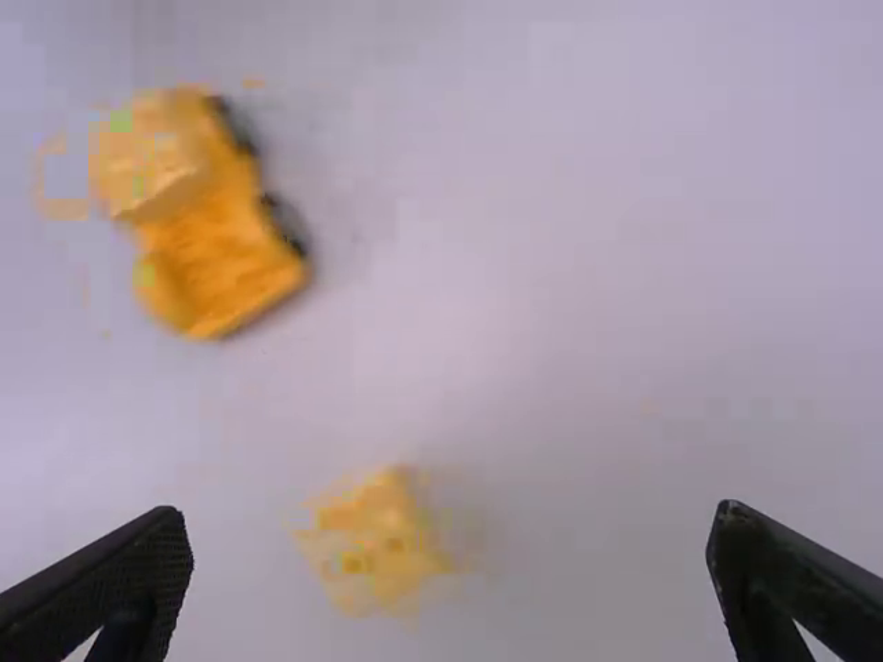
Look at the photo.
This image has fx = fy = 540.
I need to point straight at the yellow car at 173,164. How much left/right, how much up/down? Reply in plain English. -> 0.099 metres to the left and 0.044 metres up in the gripper's own frame.
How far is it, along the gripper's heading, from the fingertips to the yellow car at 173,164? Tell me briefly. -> Something like 0.131 metres.
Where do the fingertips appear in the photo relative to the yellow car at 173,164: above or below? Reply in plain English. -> The fingertips appear below the yellow car at 173,164 in the photo.
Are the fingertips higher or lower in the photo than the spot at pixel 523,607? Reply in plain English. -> In the photo, the fingertips appear higher than the spot at pixel 523,607.
